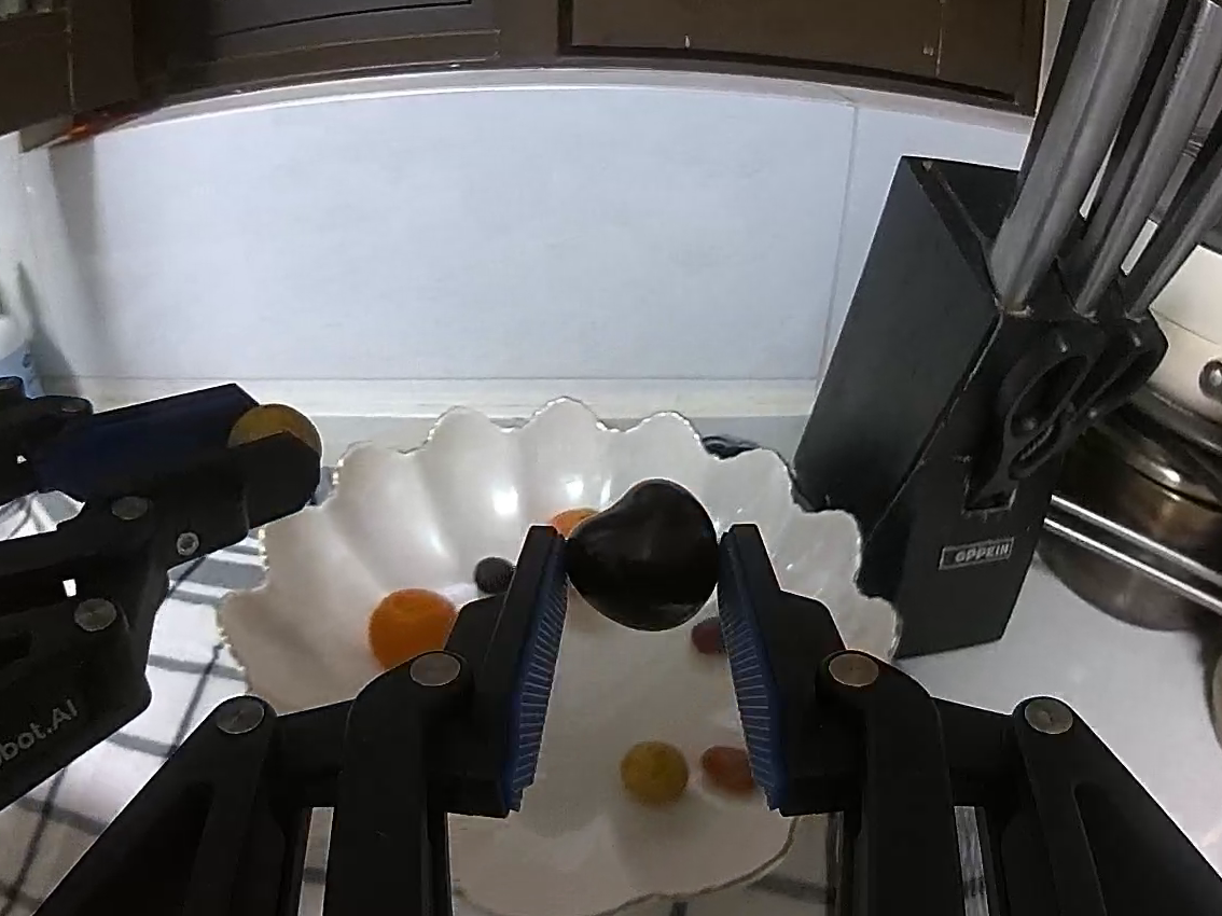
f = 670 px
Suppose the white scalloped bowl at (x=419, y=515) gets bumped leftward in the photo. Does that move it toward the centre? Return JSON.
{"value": "no"}
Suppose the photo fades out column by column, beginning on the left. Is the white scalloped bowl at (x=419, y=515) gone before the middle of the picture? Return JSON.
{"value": "yes"}
